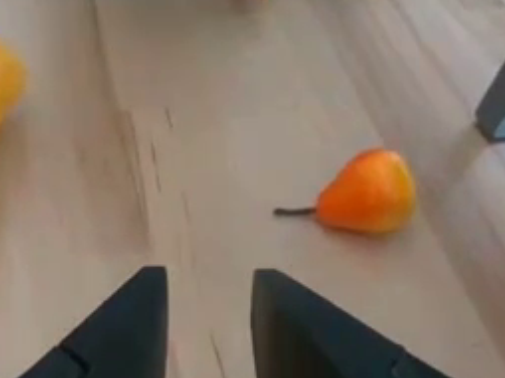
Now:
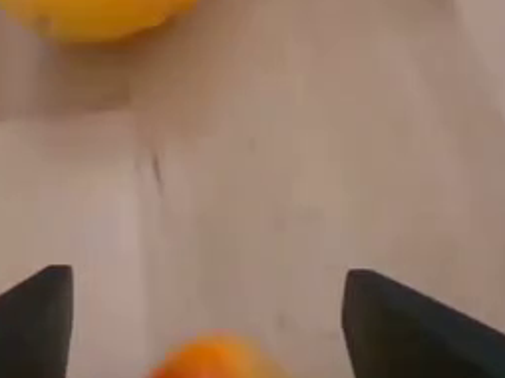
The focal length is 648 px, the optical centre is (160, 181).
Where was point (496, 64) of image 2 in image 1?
[171, 285]
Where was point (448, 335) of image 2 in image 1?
on the gripper
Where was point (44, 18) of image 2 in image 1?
out of view
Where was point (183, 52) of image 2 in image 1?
out of view
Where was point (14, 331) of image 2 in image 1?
on the gripper
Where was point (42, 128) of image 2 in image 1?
out of view
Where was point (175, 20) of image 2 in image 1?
out of view
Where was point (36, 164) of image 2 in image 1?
out of view
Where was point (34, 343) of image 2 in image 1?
on the gripper
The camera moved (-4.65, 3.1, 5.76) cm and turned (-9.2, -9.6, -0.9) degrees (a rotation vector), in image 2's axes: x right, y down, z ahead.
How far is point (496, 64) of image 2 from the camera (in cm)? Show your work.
Match in image 1: (171, 285)
Lens distortion: small
Without the rotation = (171, 285) rotated by (9.2, 9.6, 0.9) degrees = (279, 182)
Shift in x = 279 - 496 = -217 px
Pixels from centre = 279 - 160 = 119 px
Depth = (focal length · move right - pixels from centre · move ahead) / shift = (648 · (-4.65) - 119 · 5.76) / (-217) = (-3013.2 - 685.44) / (-217) = -3698.64 / (-217) = 17.0 cm
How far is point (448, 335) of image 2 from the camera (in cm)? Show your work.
Match in image 1: it moves with the camera, so can't triangulate
Depth ≈ 7.8 cm
